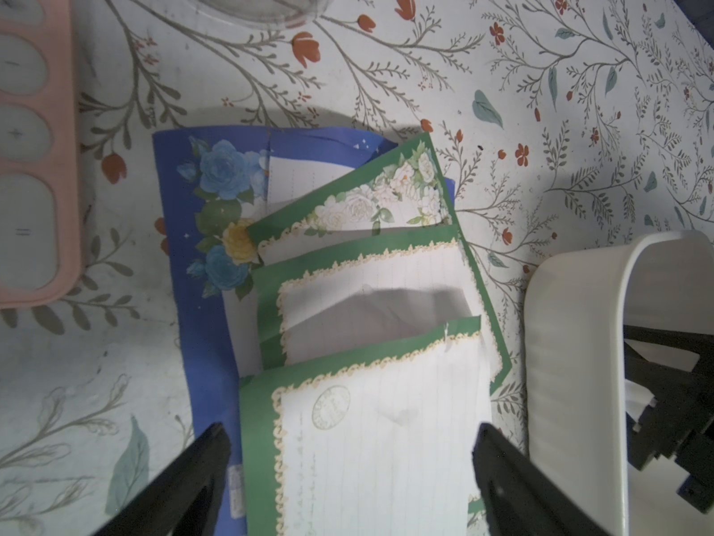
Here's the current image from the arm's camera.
Operator: As seen in this image, should the gripper go up or down to move toward the pink calculator near x=0, y=183?
Robot: up
Operator: Move the pink calculator near x=0, y=183, not the camera: which way, horizontally, gets it centred in the image?
Robot: right
